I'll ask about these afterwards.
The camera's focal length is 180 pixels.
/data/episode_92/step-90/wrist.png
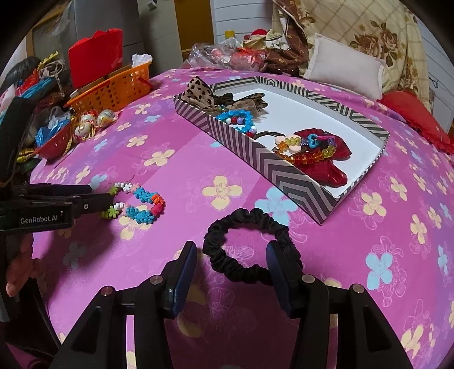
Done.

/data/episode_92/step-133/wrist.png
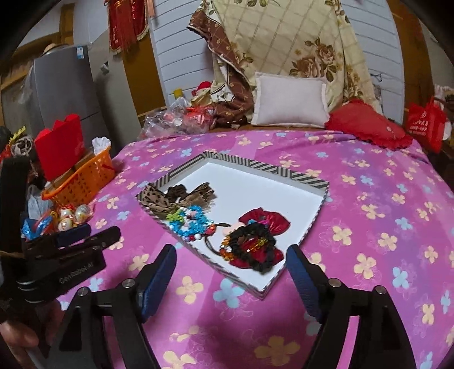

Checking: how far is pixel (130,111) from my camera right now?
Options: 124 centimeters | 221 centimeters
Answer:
124 centimeters
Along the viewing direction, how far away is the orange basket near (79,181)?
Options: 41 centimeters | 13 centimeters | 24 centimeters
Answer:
41 centimeters
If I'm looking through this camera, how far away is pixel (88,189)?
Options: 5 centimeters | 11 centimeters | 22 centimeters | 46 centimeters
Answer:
46 centimeters
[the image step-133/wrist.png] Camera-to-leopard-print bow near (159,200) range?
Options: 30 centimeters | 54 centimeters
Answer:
30 centimeters
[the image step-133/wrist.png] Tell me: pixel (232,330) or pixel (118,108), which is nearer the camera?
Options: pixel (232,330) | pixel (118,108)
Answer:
pixel (232,330)
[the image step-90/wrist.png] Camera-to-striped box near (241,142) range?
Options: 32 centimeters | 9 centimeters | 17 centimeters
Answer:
17 centimeters
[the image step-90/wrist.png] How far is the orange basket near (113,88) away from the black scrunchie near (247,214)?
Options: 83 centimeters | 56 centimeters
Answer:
56 centimeters
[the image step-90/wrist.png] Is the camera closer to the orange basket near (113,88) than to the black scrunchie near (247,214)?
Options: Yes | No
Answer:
No
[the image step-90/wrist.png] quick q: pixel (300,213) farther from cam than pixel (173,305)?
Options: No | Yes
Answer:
Yes
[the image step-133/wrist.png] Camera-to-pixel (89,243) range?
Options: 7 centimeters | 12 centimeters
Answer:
12 centimeters
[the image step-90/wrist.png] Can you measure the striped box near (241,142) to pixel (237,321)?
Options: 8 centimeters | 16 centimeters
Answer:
16 centimeters
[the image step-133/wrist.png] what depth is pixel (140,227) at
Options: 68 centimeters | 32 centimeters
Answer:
32 centimeters
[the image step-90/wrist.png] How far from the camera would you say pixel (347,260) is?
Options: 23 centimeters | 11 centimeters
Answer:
11 centimeters
